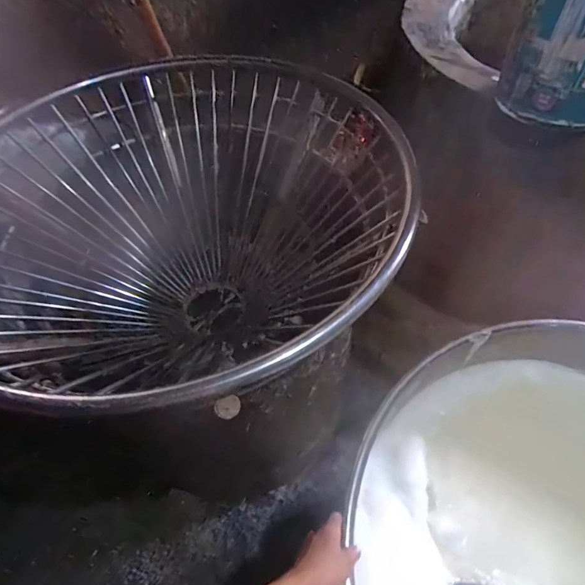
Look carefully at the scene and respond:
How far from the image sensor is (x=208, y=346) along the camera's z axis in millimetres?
1028

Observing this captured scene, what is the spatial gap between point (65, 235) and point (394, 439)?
864 millimetres

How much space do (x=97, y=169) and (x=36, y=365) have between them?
1.806 feet

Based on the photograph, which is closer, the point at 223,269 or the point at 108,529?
the point at 108,529

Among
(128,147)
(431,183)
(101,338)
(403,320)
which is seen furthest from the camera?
(403,320)

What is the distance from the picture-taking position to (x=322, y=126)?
3.215 feet

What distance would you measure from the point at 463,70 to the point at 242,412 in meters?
1.029

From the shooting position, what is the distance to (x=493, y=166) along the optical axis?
3.901 feet

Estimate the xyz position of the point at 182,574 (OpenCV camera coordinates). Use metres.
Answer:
(-0.316, 0.823, 1.201)

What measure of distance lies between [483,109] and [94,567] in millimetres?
1342

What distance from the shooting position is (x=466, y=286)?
4.449 feet

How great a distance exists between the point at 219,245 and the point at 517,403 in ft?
2.577

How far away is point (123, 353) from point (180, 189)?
1.521 ft

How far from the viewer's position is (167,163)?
1.075 m

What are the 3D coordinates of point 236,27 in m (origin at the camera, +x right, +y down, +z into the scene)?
(-0.215, -1.035, 1.717)

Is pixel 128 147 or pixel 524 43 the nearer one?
pixel 524 43

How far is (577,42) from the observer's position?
79.0cm

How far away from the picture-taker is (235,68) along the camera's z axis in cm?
100.3

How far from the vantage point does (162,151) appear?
3.490ft

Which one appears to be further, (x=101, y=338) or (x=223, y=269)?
(x=223, y=269)

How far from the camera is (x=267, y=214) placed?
3.541 feet

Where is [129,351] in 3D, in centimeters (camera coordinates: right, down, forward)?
(-32.5, 12.0, 85.5)

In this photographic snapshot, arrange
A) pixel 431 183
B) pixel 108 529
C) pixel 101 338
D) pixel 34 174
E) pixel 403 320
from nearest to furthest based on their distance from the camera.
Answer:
pixel 108 529
pixel 101 338
pixel 34 174
pixel 431 183
pixel 403 320
